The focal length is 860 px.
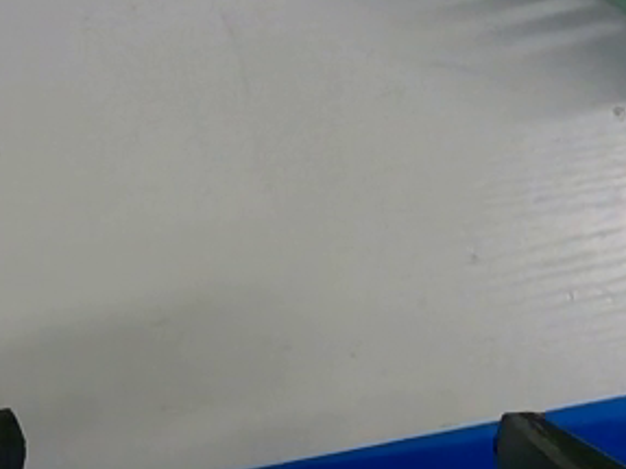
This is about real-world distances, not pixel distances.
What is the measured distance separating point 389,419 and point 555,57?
0.354 ft

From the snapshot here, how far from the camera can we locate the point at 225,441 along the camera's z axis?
24.1 cm

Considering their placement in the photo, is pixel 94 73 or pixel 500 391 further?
pixel 94 73

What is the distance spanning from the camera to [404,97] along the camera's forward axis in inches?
9.53

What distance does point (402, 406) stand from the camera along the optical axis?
235 mm

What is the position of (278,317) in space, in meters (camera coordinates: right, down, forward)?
(-0.010, 0.024, 0.242)

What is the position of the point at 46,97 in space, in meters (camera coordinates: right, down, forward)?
(-0.079, -0.040, 0.256)

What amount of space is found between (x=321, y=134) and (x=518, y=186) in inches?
2.20

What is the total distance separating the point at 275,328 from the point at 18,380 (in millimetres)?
80

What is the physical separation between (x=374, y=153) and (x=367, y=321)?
4.7cm

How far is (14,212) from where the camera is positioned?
0.26 metres

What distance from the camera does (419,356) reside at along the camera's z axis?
236 millimetres

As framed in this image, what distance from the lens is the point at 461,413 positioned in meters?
0.23

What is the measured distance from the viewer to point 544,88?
237mm

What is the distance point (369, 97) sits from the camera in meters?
0.24

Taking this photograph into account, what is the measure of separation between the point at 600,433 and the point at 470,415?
35mm

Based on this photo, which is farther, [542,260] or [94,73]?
[94,73]

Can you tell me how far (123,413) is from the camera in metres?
0.25

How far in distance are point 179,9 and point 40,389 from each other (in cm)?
11.8

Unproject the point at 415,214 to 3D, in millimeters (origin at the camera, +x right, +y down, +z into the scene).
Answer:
(28, -5, 239)
